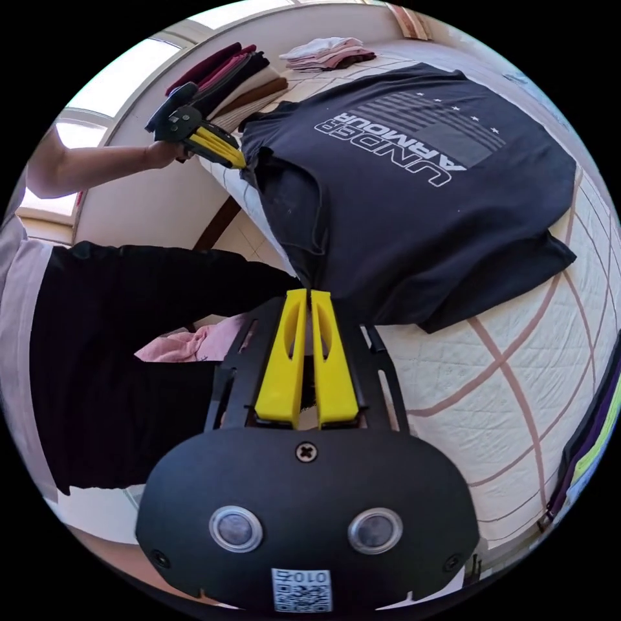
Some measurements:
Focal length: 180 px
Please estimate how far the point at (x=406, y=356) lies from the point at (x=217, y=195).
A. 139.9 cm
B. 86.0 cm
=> A. 139.9 cm
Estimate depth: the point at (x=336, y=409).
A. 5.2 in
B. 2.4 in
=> B. 2.4 in
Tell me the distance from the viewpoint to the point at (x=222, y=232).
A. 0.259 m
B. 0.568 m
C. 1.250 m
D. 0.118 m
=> C. 1.250 m
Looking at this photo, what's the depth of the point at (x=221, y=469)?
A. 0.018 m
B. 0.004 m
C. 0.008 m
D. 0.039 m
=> D. 0.039 m
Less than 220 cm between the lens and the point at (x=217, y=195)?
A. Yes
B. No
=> A. Yes
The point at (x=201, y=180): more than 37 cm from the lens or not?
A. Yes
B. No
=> A. Yes
